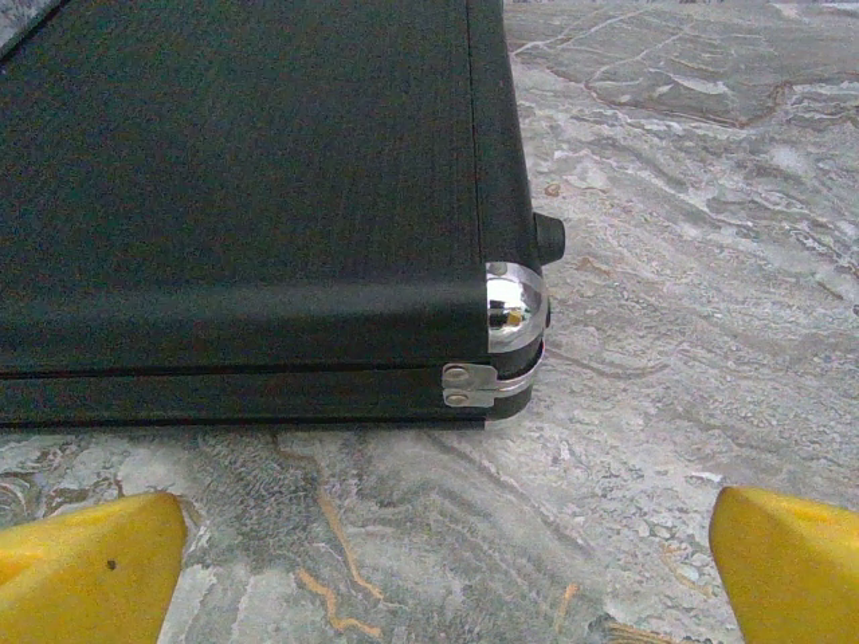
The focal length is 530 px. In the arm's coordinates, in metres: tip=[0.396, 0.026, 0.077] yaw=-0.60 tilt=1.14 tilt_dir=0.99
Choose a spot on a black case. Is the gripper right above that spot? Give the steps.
Black case: pixel (266, 222)
Going straight down, the gripper lands at: (452, 598)
Gap right in the image: about -0.046 m
Gap up in the image: about 0.074 m
Image right, in the arm's axes = (cos(yaw), sin(yaw)) = (cos(-0.60), sin(-0.60)) = (0.825, -0.565)
Image up, in the arm's axes = (-sin(yaw), cos(yaw)) = (0.565, 0.825)
Move = gap right * image right + gap up * image up = -0.046 * (0.825, -0.565) + 0.074 * (0.565, 0.825) = (0.004, 0.087) m
Goal = tip + move = (0.396, 0.026) + (0.004, 0.087) = (0.400, 0.113) m
Distance to move = sqrt(0.004^2 + 0.087^2) = 0.087 m
Lined up (within 0.02 m)? 0.087 >= 0.02, so no
